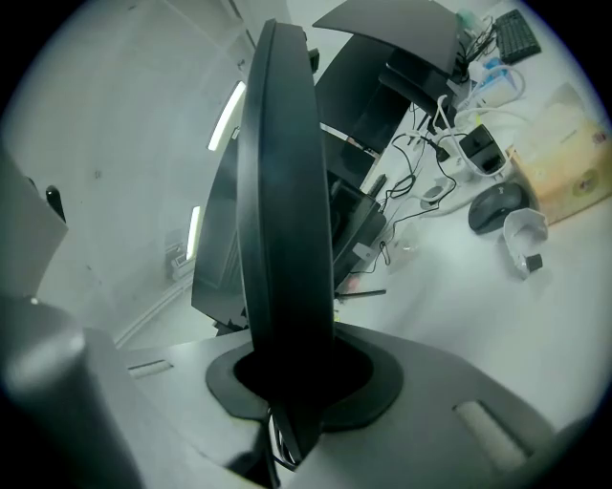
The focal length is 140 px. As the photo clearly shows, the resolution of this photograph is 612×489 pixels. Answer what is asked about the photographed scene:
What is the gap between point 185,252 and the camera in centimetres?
268.3

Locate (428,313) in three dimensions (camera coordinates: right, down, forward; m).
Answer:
(0.177, 0.098, 0.161)

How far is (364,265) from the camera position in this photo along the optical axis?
1.351ft

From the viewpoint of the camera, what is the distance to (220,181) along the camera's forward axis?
29.5 centimetres

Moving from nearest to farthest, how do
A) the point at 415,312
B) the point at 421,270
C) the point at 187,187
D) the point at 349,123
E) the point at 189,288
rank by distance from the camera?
the point at 415,312 < the point at 421,270 < the point at 349,123 < the point at 187,187 < the point at 189,288

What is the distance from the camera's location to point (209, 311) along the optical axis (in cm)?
45.6

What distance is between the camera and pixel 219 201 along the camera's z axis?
1.021ft

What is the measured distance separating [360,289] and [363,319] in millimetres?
88

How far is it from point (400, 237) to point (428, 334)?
9.19 inches

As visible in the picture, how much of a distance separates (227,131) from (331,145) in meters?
3.08

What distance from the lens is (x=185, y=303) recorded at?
262.7 cm

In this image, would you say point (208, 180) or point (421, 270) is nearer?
point (421, 270)

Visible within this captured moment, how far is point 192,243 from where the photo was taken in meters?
2.41

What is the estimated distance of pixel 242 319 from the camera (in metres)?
0.44

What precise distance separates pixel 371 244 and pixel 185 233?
3.99 metres

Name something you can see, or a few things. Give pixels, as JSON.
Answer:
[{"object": "keyboard", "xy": [517, 37]}]

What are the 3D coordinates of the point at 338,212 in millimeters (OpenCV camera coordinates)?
(70, -72, 299)

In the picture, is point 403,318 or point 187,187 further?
point 187,187
